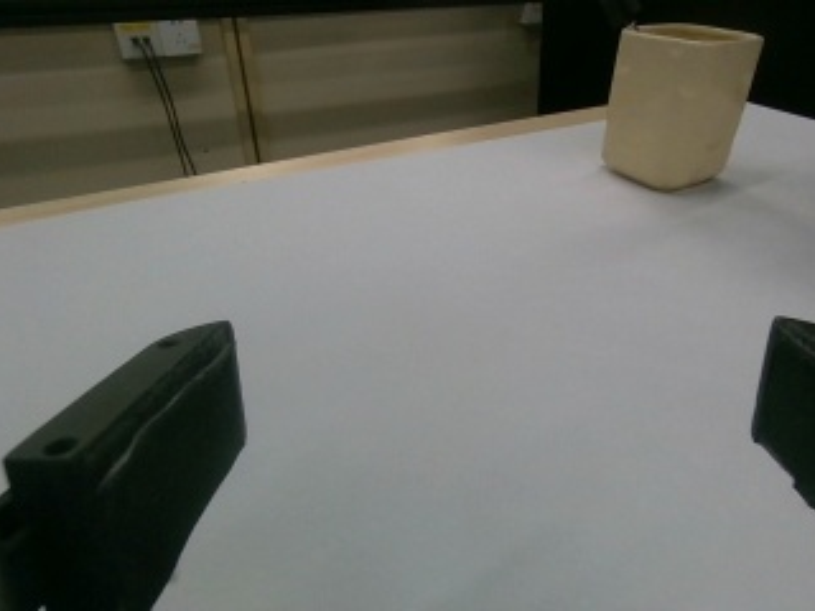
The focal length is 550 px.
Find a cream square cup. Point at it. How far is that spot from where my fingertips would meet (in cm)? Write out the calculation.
Where the fingertips would meet: at (493, 337), depth: about 11.2 cm
Cream square cup: at (683, 62), depth: about 37.4 cm
Forward = object depth - fingertip depth = 37.4 - 11.2 = 26.2 cm
Right of the fingertips: about 15.5 cm
Down from the fingertips: about -17.2 cm
Distance = sqrt(forward^2 + right^2 + down^2) = sqrt(26.2^2 + 15.5^2 + (-17.2)^2) = 35.0 cm
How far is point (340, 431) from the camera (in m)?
0.220
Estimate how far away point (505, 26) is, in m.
1.708
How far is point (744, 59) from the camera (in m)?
0.384
